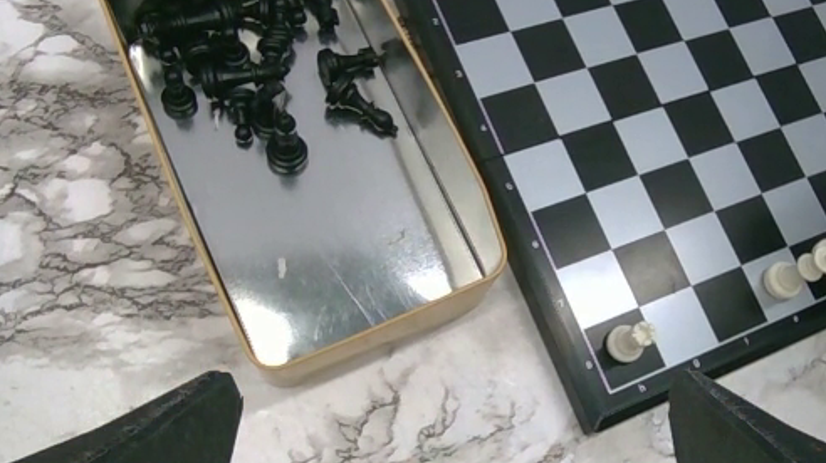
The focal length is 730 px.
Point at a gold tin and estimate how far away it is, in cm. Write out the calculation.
Position in the image: (353, 245)
Edges: (173, 191), (430, 82)
Span in pixels = sqrt((430 - 173)^2 + (191 - 82)^2) = 279 px
Real span ≈ 13.0 cm
Distance = focal length * real span / span in pixels = 730 * 13.0 / 279 = 34.0 cm
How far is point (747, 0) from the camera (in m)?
0.42
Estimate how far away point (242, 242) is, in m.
0.34
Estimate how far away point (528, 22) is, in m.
0.39
